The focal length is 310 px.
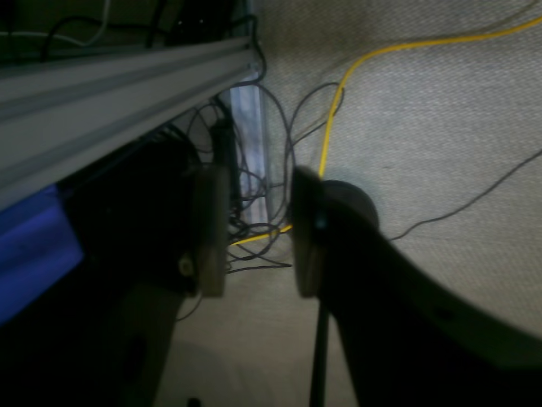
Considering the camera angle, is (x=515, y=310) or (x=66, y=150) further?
(x=515, y=310)

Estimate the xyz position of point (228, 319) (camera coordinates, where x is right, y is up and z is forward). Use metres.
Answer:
(-0.151, -0.406, 1.083)

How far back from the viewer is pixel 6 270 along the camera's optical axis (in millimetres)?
152

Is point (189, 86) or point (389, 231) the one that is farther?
point (389, 231)

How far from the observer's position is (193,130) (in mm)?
732

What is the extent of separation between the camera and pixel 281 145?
29.62 inches

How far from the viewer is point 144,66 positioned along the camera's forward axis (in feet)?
0.875

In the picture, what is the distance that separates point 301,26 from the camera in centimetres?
62.9

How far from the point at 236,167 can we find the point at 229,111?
5.05 inches

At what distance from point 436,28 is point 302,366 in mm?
1085

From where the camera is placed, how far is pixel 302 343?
107.1 centimetres

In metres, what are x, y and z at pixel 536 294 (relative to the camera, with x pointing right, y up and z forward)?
(0.683, -0.236, 0.820)

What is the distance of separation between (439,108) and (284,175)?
1.204ft

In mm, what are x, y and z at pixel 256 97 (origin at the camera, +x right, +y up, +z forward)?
(-33, 229, 670)

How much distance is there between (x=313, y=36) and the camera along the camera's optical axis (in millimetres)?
634

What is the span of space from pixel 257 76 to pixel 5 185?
22.81 inches

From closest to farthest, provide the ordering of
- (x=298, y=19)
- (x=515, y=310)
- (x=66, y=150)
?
(x=66, y=150), (x=298, y=19), (x=515, y=310)

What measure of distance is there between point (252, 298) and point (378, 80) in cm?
72.5

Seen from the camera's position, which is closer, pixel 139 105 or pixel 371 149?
pixel 139 105

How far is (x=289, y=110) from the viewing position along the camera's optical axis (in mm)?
716

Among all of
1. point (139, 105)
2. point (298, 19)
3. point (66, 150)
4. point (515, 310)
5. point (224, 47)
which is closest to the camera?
point (66, 150)

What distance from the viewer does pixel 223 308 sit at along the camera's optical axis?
41.77 inches

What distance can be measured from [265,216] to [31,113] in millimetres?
664
